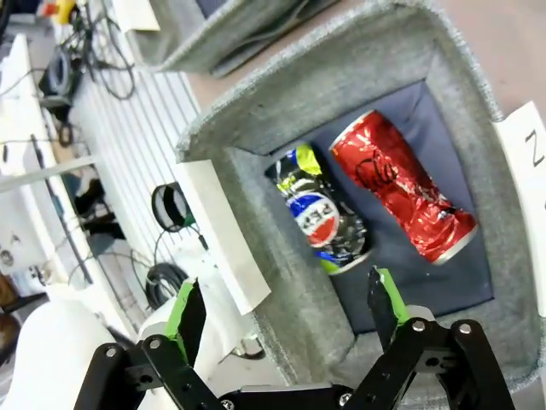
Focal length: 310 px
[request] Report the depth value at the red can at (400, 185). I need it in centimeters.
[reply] 21.2 cm.
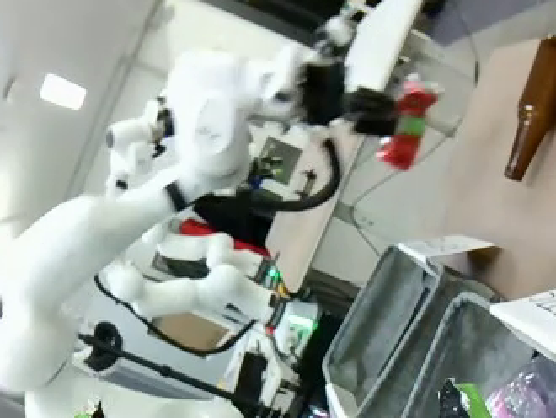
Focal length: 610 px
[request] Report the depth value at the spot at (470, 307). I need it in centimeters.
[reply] 59.0 cm.
